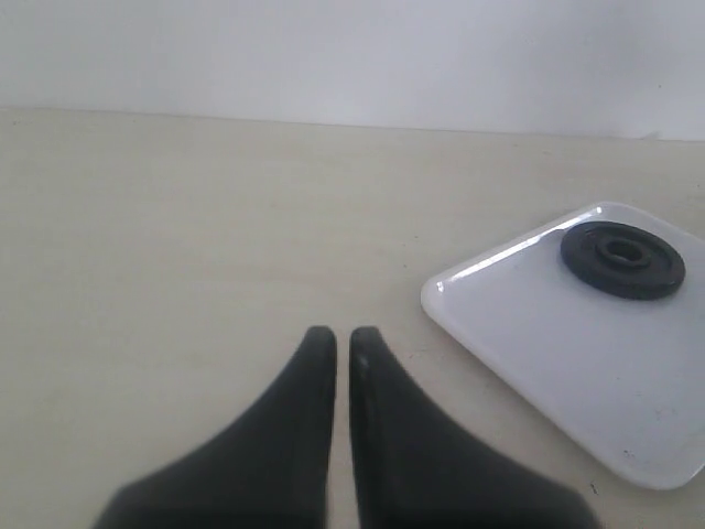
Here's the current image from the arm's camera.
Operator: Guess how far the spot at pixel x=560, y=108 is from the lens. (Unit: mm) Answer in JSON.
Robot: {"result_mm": 654}
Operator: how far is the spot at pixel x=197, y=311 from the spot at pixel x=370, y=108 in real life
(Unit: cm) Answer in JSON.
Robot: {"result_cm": 37.4}
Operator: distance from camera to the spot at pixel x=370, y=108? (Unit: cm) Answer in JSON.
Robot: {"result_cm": 66.5}
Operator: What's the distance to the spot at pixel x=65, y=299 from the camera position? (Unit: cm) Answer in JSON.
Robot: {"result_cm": 39.3}
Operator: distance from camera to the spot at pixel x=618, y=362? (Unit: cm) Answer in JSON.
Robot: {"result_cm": 36.1}
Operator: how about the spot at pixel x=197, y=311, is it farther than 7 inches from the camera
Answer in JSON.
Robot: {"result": true}
